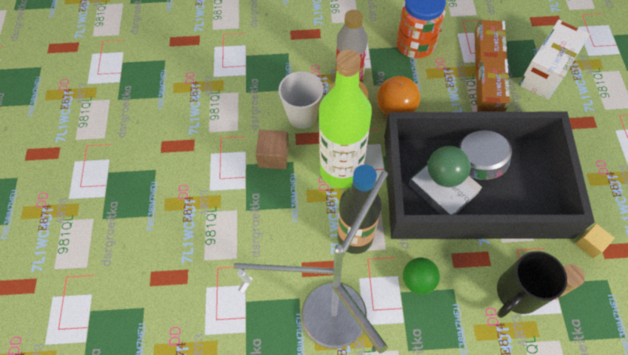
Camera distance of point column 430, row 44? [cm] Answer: 100.3
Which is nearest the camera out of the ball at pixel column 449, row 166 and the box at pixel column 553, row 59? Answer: ball
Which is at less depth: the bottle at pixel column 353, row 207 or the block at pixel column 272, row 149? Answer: bottle
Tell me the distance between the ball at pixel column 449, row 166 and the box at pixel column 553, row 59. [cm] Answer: 31.7
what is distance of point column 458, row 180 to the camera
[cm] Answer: 82.2
